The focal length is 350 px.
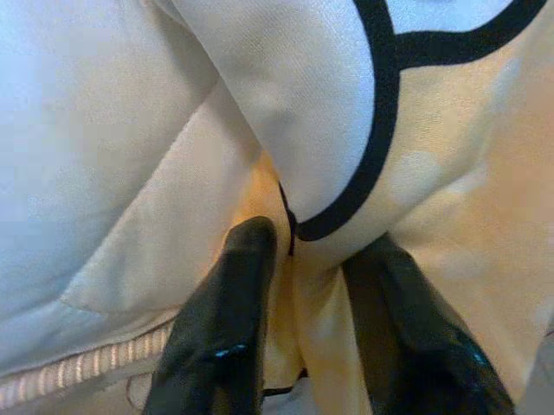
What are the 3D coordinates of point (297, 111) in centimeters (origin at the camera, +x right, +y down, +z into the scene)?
(0.3, -1.8, 6.6)

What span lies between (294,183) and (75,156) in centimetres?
5.1

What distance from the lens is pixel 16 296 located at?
0.083 m

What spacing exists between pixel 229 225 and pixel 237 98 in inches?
1.60

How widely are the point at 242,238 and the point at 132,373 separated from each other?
0.212 feet

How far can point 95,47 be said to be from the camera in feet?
0.251

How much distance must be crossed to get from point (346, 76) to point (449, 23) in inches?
1.05

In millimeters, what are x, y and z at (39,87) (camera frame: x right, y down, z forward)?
(-53, -26, 76)

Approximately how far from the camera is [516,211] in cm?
9.9

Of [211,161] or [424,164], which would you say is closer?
[424,164]

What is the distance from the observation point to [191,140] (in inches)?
3.55

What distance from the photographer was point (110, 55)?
7.8 centimetres

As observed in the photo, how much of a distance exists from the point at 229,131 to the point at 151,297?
0.051 m

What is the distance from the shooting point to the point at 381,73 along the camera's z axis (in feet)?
0.203

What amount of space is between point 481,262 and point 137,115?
0.102 meters

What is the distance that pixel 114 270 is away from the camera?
0.091 meters

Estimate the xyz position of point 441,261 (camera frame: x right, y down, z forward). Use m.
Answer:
(0.045, 0.015, 0.098)

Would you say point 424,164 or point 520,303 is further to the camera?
point 520,303

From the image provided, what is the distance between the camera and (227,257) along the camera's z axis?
73mm

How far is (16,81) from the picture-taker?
7.5cm
